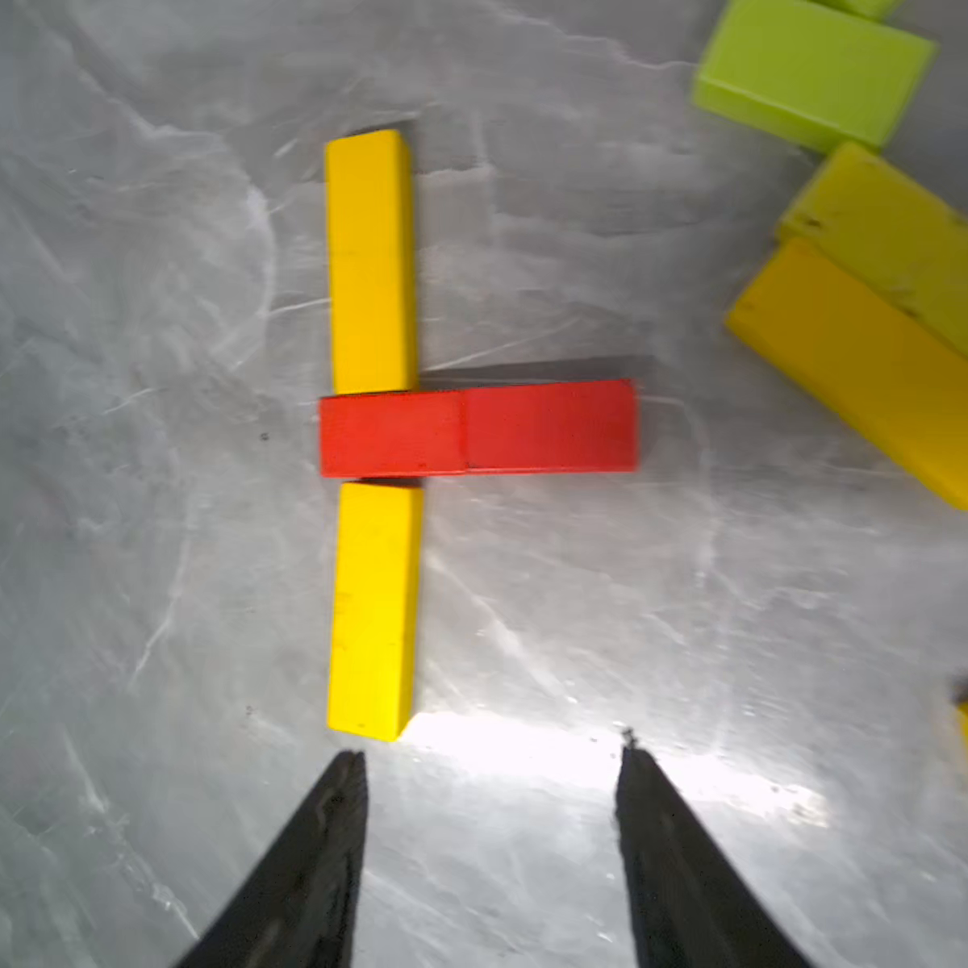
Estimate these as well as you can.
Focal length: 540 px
Q: Which is closer to where the photo was taken from, the short yellow block seen at (868, 360) or the yellow bar seen at (373, 351)?
A: the short yellow block
Q: The yellow bar seen at (373, 351) to the short yellow block seen at (868, 360), how far?
A: about 16.2 cm
Q: what depth is the red block seen at (551, 428) at
A: about 18.8 cm
Q: Give an estimate of the overall length of the red block seen at (551, 428).
A: about 5.8 cm
Q: Is the breadth of the yellow bar seen at (373, 351) smaller than 2 cm? Return a boolean.
A: false
